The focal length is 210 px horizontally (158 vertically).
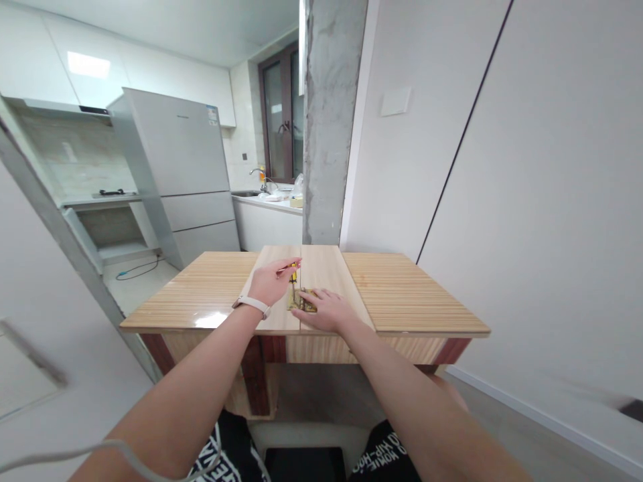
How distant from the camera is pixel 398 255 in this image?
0.980 m

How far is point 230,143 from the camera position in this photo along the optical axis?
239.5cm

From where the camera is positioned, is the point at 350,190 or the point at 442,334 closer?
the point at 442,334

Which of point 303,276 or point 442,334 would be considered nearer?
point 442,334

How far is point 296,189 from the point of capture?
1.628m

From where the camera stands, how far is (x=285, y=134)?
6.264 ft

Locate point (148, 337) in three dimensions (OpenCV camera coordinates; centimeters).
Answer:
(-44.9, 33.3, 50.4)

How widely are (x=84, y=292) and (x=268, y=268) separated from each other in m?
0.442

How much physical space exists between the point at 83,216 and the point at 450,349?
3866 mm

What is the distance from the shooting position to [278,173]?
226.8 centimetres

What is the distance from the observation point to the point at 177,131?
4.008 ft

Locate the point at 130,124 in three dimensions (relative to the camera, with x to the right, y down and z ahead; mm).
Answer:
(-1095, -891, 1076)

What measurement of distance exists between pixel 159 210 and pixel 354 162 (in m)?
1.480

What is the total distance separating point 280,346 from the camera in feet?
1.734

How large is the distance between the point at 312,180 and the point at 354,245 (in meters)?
0.480

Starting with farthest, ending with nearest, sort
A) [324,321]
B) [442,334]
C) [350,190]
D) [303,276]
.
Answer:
[350,190]
[303,276]
[442,334]
[324,321]

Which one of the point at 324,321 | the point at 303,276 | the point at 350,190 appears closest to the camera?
the point at 324,321

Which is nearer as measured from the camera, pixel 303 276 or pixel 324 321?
pixel 324 321

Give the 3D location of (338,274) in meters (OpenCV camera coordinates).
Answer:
(0.056, 0.149, 0.711)

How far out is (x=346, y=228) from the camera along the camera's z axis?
1.096 meters

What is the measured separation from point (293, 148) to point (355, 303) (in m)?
1.975

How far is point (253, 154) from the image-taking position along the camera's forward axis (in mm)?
2217

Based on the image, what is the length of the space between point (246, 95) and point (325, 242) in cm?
217.2
